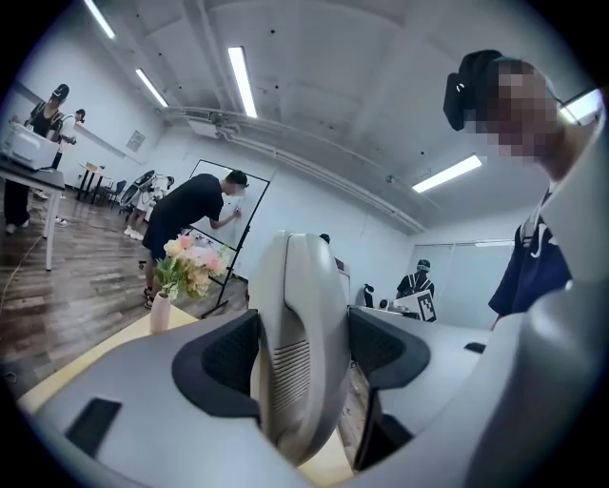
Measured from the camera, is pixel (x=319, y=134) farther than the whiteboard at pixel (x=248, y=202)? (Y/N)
Y.
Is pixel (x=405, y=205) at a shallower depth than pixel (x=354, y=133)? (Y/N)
N.
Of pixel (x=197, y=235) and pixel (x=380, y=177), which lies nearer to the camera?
Pixel (x=197, y=235).
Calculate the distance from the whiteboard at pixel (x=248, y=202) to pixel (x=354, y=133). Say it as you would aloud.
Nine feet.
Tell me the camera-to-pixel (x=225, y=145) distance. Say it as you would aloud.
Eleven feet.
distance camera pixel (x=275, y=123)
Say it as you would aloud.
Seven feet.
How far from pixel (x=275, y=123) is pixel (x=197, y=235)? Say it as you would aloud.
Nine feet.
